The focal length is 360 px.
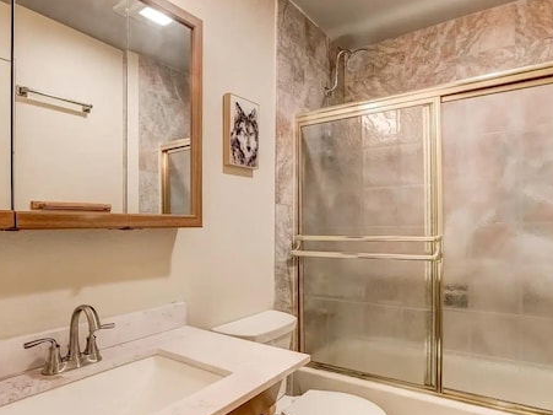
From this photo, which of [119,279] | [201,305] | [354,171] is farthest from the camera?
[354,171]

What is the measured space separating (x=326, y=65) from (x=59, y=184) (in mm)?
2023

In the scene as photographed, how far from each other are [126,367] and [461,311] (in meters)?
1.48

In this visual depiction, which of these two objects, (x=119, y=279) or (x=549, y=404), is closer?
(x=119, y=279)

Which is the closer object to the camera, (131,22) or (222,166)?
(131,22)

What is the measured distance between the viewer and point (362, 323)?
199 centimetres

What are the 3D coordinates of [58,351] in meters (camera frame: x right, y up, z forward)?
(-0.59, -0.39, 0.96)

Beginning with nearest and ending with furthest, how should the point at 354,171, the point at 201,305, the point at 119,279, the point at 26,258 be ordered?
the point at 26,258, the point at 119,279, the point at 201,305, the point at 354,171

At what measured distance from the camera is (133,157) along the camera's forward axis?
1227 mm

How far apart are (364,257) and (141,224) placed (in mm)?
1216

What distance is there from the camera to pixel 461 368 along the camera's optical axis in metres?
1.70

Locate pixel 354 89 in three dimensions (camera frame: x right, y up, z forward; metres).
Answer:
(0.58, 0.87, 2.74)

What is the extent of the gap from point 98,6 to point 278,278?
4.74 feet

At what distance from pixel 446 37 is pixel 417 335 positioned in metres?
1.86

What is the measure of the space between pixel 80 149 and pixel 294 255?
52.3 inches

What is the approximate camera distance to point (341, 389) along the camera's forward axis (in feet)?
6.30

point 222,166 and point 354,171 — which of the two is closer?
point 222,166

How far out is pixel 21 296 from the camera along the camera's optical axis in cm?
97

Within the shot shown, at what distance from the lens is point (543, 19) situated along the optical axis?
83.6 inches

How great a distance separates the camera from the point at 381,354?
1.91 metres

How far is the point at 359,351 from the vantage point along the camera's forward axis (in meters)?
1.99

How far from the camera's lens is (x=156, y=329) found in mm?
1297

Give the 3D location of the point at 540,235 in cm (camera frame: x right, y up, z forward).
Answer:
(112, -12, 156)
